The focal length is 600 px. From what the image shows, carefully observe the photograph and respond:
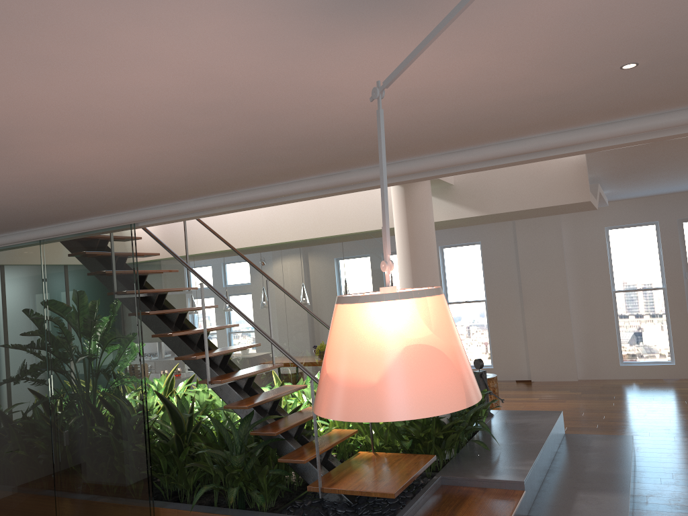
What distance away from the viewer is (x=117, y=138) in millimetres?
2213

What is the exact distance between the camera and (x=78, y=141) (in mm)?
2204

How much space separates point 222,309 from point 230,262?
0.54 metres

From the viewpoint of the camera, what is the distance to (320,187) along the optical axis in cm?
326

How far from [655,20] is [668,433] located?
18.3ft

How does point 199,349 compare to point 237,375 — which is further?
point 199,349

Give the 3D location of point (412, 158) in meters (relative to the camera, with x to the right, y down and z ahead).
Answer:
(0.35, -0.50, 3.02)

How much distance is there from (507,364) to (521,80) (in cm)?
849

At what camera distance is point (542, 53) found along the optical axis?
173 cm

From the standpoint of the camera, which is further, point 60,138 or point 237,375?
point 237,375

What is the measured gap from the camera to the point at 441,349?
1.16 meters

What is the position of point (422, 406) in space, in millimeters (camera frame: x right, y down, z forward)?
(145, 274, 1103)

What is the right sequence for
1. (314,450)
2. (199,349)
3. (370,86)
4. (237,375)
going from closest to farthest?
(370,86), (314,450), (237,375), (199,349)

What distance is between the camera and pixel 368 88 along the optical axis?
1.90 metres

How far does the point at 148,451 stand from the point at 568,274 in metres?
7.37

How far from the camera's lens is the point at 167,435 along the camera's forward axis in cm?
471

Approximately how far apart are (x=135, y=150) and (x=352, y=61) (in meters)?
1.15

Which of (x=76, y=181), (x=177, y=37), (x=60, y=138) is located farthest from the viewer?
(x=76, y=181)

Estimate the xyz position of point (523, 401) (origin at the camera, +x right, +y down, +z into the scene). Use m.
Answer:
(2.44, 1.95, 8.09)

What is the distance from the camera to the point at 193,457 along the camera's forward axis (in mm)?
4400

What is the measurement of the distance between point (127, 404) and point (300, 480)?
137cm

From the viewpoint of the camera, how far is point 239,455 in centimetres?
386

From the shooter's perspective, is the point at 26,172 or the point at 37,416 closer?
the point at 26,172
